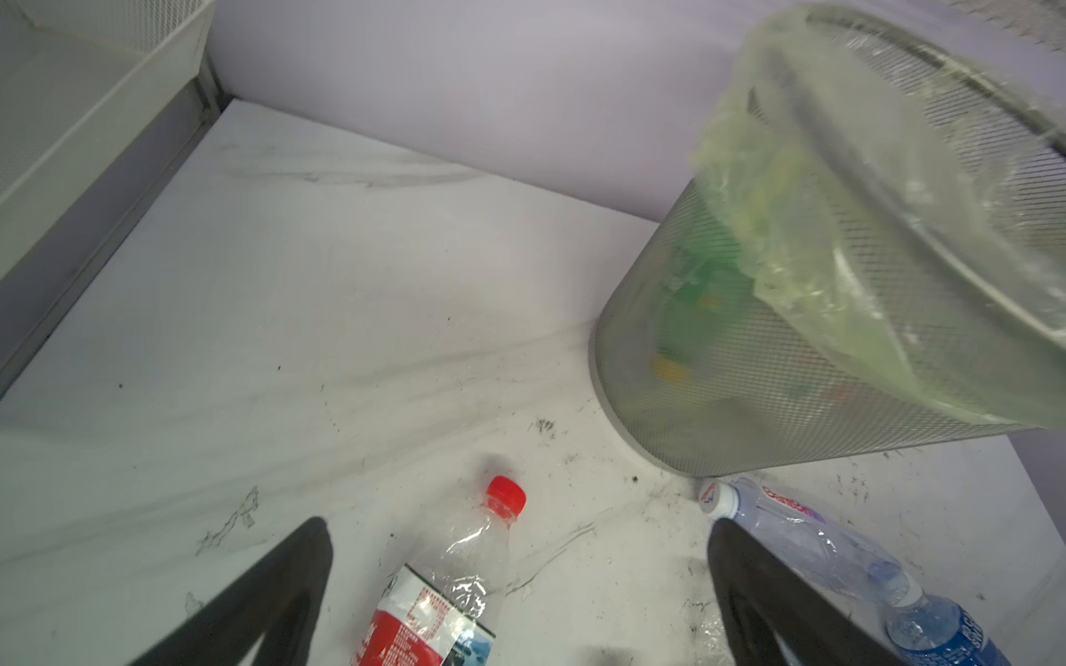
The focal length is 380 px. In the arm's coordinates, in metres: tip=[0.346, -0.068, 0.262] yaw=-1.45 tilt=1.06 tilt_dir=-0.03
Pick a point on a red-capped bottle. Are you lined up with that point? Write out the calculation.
Red-capped bottle: pixel (442, 600)
Spot straight below the gripper: (440, 574)
Error right in the picture: about -0.002 m
Error up in the picture: about -0.015 m
Picture right, in the arm's axes = (cos(yaw), sin(yaw)) = (cos(-1.45), sin(-1.45)) = (0.121, -0.993)
Picture up, in the arm's axes = (-sin(yaw), cos(yaw)) = (0.993, 0.121)
Move = error right * picture right + error up * picture up = -0.002 * (0.121, -0.993) + (-0.015) * (0.993, 0.121) = (-0.015, 0.000) m
New position = tip + move = (0.346, -0.068) + (-0.015, 0.000) = (0.331, -0.068) m
Length of the move = sqrt((-0.015)^2 + 0.000^2) = 0.015 m
Lined up (within 0.02 m)? 0.015 < 0.02, so yes
